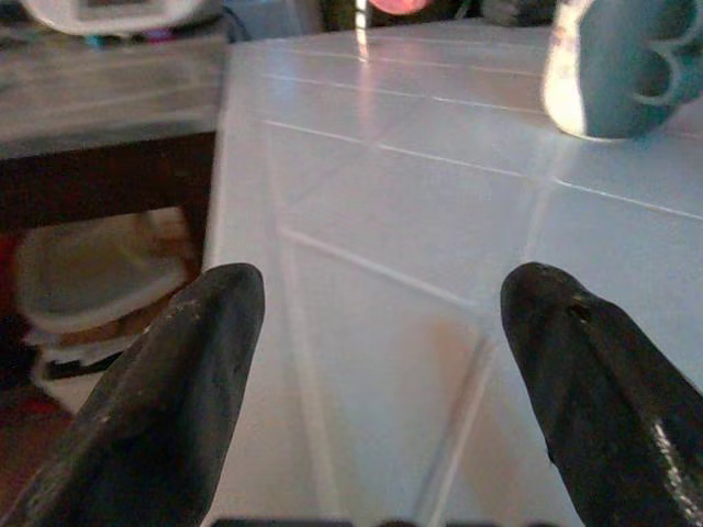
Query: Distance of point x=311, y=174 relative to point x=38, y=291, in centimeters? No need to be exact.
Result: 83 centimeters.
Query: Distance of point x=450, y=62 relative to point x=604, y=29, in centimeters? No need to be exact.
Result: 23 centimeters.
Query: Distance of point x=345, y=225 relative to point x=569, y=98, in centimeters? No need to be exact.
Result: 17 centimeters.
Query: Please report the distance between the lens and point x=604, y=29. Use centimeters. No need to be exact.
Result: 23 centimeters.
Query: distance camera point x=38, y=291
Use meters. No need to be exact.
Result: 0.85 meters.
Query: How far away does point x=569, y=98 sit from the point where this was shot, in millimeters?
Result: 268 millimeters.
